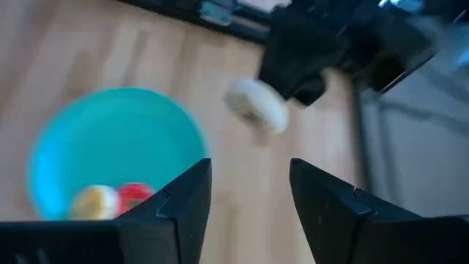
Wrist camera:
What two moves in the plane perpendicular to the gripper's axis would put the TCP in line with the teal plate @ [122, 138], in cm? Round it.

left: 16 centimeters; down: 7 centimeters

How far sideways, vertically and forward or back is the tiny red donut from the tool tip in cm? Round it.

left: 13 centimeters; down: 11 centimeters; forward: 15 centimeters

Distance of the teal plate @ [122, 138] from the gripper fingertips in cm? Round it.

approx. 26 centimeters

